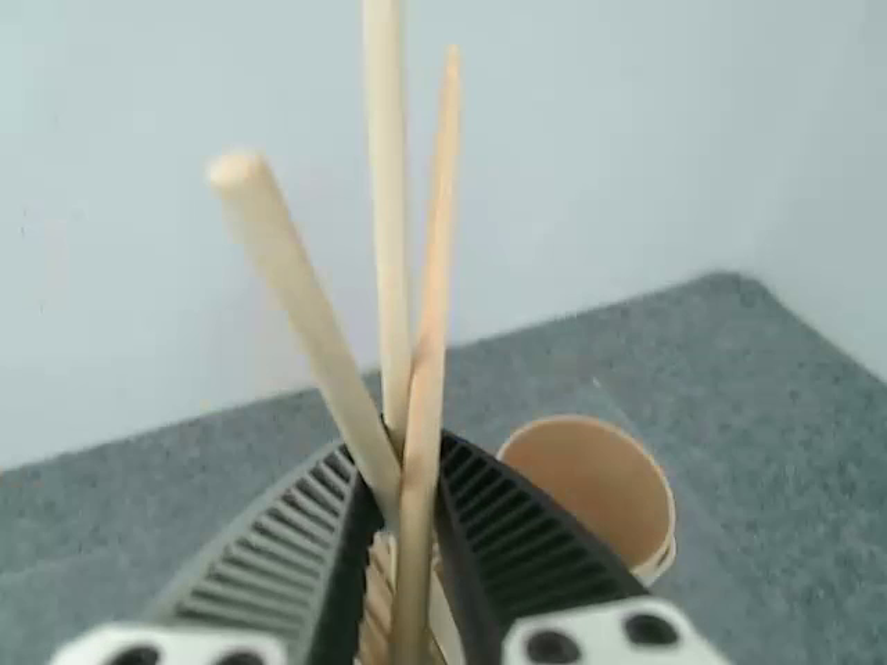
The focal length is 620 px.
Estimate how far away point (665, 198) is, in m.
0.615
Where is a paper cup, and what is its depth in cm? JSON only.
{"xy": [595, 478], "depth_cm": 30.3}
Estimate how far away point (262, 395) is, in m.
0.524
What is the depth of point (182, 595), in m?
0.083
